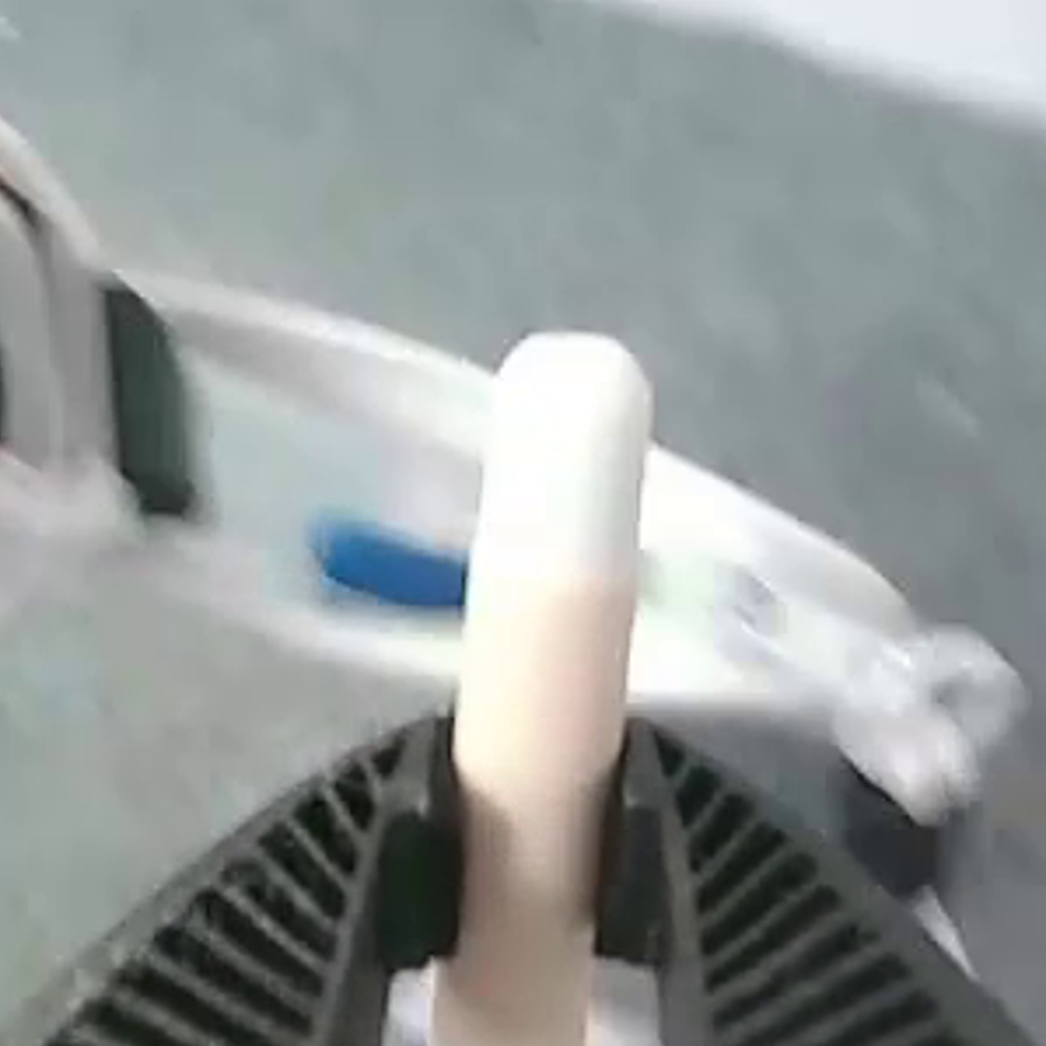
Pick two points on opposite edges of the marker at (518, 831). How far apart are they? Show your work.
True span ≈ 1.1 cm
Edge pixels: (462, 826), (598, 840)
Span in pixels = √((598 − 462)² + (840 − 826)²) = 137 px
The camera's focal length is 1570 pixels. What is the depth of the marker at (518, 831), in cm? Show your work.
Depth = focal length × true span ÷ span in pixels = 1570 × 1.1 ÷ 137 = 12.6 cm
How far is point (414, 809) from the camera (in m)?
0.119
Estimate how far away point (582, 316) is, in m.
0.533
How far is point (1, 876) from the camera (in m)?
0.423
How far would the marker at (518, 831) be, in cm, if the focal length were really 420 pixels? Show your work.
Depth = focal length × true span ÷ span in pixels = 420 × 1.1 ÷ 137 = 3.4 cm
